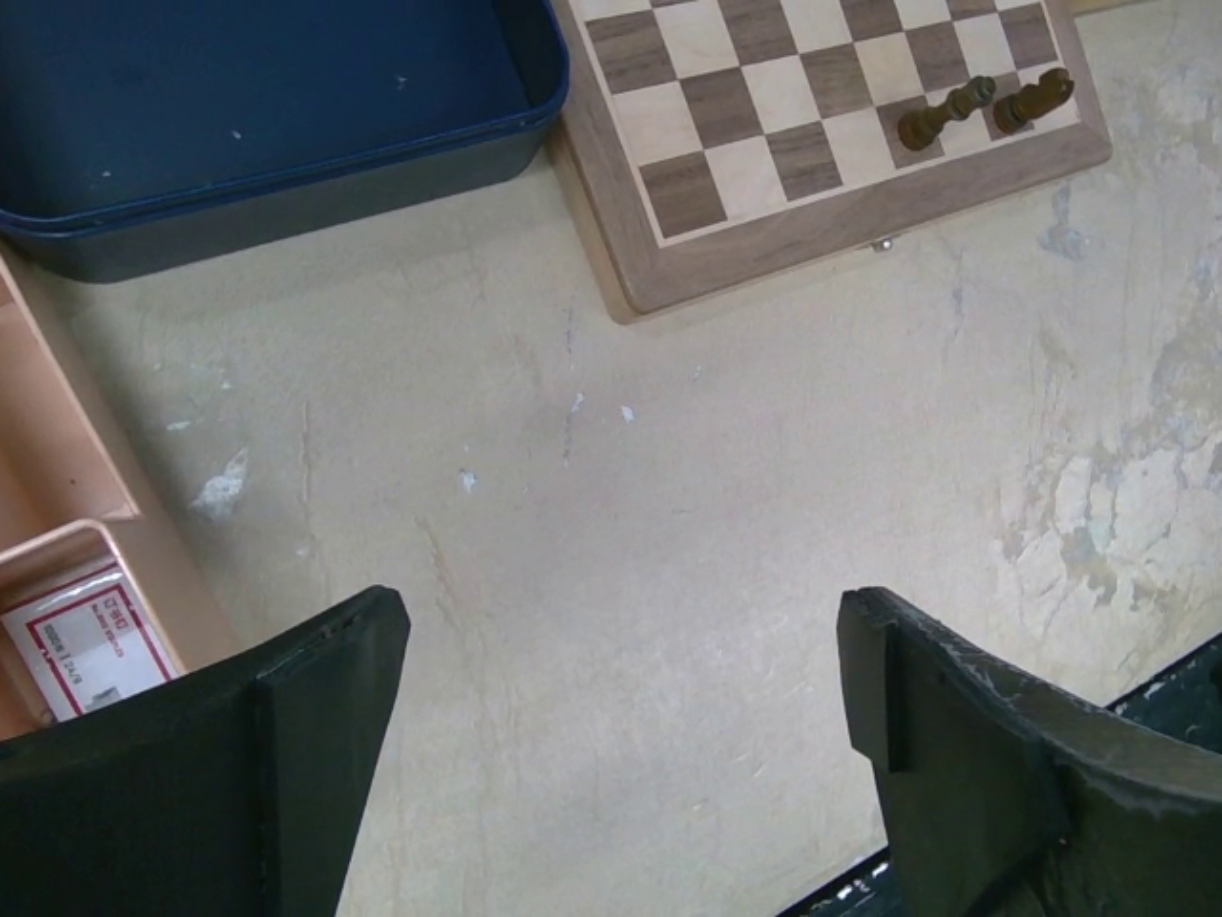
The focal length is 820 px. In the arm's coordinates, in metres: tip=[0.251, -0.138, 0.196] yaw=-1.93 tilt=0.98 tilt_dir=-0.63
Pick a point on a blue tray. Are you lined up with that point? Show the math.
Blue tray: pixel (176, 132)
Where the gripper would land, going straight down: (475, 574)
Error right in the picture ≈ -0.109 m
Error up in the picture ≈ 0.154 m
Picture right, in the arm's axes = (cos(yaw), sin(yaw)) = (cos(-1.93), sin(-1.93)) = (-0.352, -0.936)
Picture up, in the arm's axes = (-sin(yaw), cos(yaw)) = (0.936, -0.352)
Move = error right × picture right + error up × picture up = -0.109 × (-0.352, -0.936) + 0.154 × (0.936, -0.352) = (0.183, 0.048) m
New position = tip + move = (0.251, -0.138) + (0.183, 0.048) = (0.434, -0.090) m
Distance to move = √(0.183² + 0.048²) = 0.189 m
Lined up (within 0.02 m)? 0.189 ≥ 0.02, so no
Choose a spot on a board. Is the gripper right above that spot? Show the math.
Board: pixel (737, 167)
Where the gripper would land, going straight down: (475, 574)
Error right in the picture ≈ 0.098 m
Error up in the picture ≈ 0.168 m
Picture right, in the arm's axes = (cos(yaw), sin(yaw)) = (cos(-1.93), sin(-1.93)) = (-0.352, -0.936)
Picture up, in the arm's axes = (-sin(yaw), cos(yaw)) = (0.936, -0.352)
Move = error right × picture right + error up × picture up = 0.098 × (-0.352, -0.936) + 0.168 × (0.936, -0.352) = (0.123, -0.151) m
New position = tip + move = (0.251, -0.138) + (0.123, -0.151) = (0.374, -0.289) m
Distance to move = √(0.123² + (-0.151)²) = 0.195 m
Lined up (within 0.02 m)? 0.195 ≥ 0.02, so no
